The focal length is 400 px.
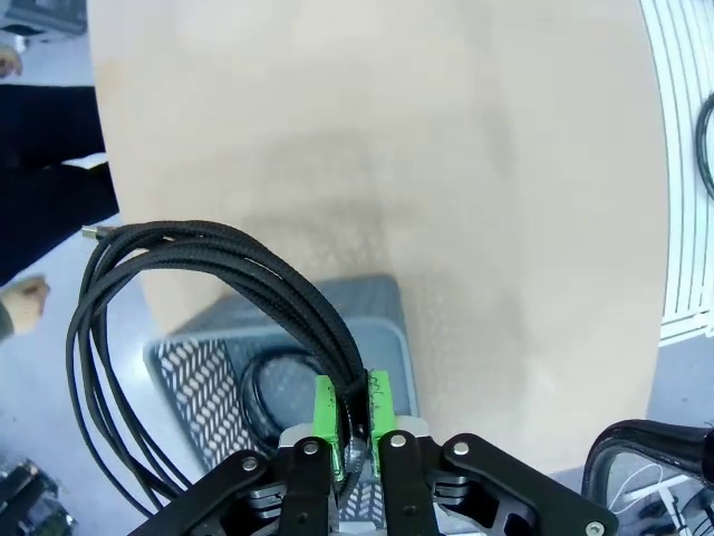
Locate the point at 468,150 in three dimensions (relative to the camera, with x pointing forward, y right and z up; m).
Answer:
(0.345, 0.102, 0.111)

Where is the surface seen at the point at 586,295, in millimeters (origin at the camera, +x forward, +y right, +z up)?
(375, 241, -24)

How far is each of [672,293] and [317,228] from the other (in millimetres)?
565

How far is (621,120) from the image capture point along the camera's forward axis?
0.31 metres

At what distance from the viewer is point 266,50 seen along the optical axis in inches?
13.17

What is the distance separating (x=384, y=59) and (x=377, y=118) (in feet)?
0.18

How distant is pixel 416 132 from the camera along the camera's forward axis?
346 mm

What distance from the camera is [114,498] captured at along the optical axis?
210.0cm

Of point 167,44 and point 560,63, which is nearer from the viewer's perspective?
point 560,63

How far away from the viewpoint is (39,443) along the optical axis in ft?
6.76

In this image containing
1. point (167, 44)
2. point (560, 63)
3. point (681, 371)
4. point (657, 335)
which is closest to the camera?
point (560, 63)

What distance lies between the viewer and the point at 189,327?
0.31 m

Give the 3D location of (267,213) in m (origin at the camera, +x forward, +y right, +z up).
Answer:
(0.386, -0.087, 0.057)

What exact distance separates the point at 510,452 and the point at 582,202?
31.5 cm

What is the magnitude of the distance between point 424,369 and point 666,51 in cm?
56.7

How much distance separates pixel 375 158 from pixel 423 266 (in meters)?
0.11

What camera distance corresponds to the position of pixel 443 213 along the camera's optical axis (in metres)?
0.37

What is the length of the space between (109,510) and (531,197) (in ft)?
10.61

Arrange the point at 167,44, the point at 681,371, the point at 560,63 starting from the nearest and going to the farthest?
the point at 560,63, the point at 167,44, the point at 681,371

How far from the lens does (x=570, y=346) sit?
39.6 cm

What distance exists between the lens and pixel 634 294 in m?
0.37

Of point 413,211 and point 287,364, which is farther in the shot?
point 287,364

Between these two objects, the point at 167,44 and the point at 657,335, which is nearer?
the point at 167,44
